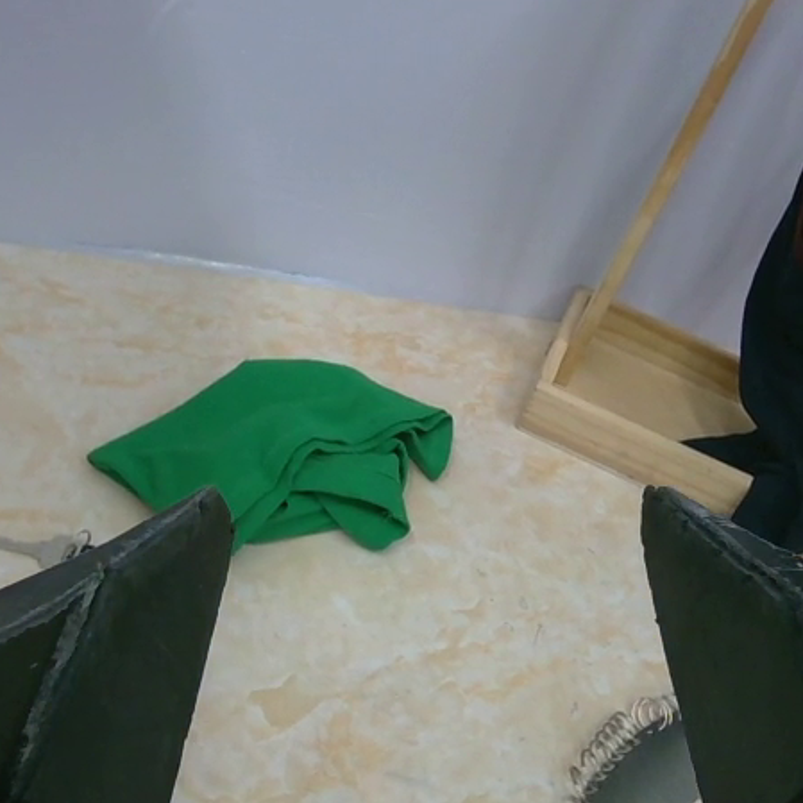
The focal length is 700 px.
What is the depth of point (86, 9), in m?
0.559
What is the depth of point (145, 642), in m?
0.106
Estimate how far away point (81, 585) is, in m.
0.092
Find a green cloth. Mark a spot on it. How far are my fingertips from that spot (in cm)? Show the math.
Where the fingertips would meet: pixel (437, 504), depth ≈ 14.9 cm
Green cloth: pixel (306, 444), depth ≈ 47.9 cm
Forward = object depth − fingertip depth = 47.9 − 14.9 = 33.0 cm
Right of the fingertips ≈ -8.7 cm
Down from the fingertips ≈ 0.2 cm
Total distance = √(forward² + right² + down²) = √(33.0² + (-8.7)² + 0.2²) = 34.1 cm
